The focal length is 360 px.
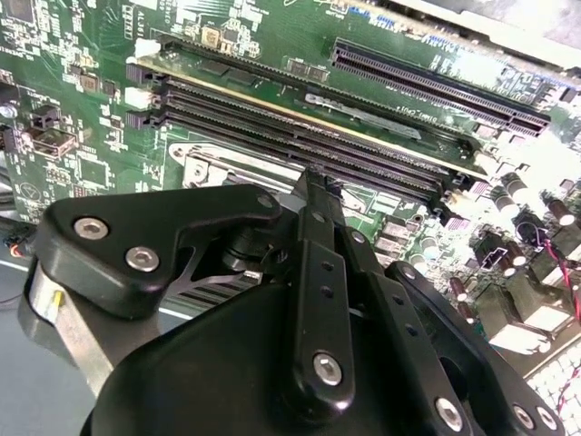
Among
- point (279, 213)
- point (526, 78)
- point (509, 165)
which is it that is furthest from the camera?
point (509, 165)

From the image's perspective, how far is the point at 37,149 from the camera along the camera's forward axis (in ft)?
0.574

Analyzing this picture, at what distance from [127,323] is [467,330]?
0.289 feet

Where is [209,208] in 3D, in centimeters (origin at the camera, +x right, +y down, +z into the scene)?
(-2.1, -0.2, 9.5)

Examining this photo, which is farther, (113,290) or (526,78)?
(526,78)

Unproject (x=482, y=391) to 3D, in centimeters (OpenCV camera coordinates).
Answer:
(4.6, 4.1, 8.4)

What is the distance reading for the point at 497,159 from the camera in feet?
0.529

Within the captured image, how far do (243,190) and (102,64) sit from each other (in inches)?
4.09

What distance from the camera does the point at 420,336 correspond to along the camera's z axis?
0.267 ft

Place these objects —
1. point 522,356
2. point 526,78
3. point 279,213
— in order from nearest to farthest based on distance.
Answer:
point 279,213, point 526,78, point 522,356

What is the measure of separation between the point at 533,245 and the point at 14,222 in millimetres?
299

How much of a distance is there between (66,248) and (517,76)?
16.2cm

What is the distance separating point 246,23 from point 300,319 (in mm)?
122

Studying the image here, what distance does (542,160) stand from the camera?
0.521 ft

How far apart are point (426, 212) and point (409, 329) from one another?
110 mm

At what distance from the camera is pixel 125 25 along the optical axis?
148mm

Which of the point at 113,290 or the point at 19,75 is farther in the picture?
the point at 19,75

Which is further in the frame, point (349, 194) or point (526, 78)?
point (349, 194)

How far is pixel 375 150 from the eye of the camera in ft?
0.543

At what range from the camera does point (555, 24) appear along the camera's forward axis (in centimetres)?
7.2

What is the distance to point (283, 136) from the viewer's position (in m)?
0.163

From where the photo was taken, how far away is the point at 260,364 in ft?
0.217

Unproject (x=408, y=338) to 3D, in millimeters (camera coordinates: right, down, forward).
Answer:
(26, 27, 78)
